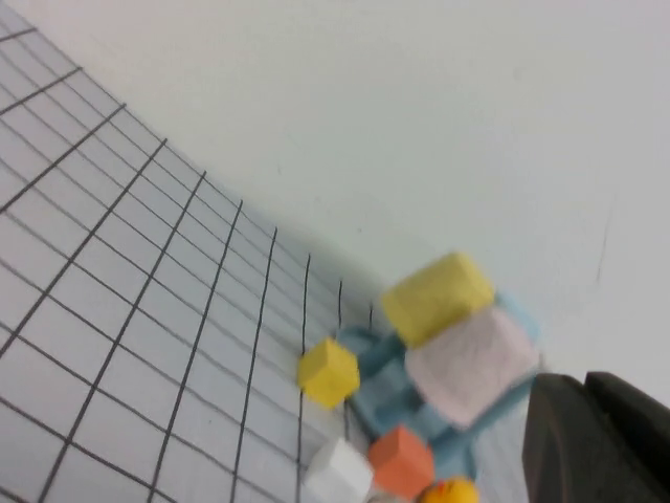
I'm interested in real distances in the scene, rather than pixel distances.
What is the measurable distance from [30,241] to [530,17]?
48.7cm

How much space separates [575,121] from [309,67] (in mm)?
280

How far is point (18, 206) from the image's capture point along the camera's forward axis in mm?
409

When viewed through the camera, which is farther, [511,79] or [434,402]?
[511,79]

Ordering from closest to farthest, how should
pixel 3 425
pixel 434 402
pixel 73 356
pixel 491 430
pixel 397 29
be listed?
pixel 3 425 < pixel 73 356 < pixel 434 402 < pixel 397 29 < pixel 491 430

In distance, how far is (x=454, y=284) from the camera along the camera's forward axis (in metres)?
0.557

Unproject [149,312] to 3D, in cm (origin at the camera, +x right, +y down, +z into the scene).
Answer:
(-12.8, 3.7, 43.4)

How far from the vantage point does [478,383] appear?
48.8 cm

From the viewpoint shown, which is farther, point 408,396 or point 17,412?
point 408,396

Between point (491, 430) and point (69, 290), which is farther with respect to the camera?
point (491, 430)

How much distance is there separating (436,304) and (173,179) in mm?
270

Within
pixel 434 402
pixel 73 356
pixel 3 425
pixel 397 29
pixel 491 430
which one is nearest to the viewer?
pixel 3 425

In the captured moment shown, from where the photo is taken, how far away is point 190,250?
534 mm

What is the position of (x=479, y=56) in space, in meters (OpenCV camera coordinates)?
(0.140, -0.198, 0.629)

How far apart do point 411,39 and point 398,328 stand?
0.279 m

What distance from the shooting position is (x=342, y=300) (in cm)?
71.1

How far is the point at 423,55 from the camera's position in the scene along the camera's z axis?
624mm

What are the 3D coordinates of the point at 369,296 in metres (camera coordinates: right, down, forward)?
(0.037, 0.045, 0.742)

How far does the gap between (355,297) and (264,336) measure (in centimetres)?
23.2

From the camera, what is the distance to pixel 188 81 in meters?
0.620

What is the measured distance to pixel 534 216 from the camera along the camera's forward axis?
2.324 ft

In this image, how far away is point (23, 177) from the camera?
0.433 meters

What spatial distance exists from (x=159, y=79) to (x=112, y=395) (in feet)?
1.190
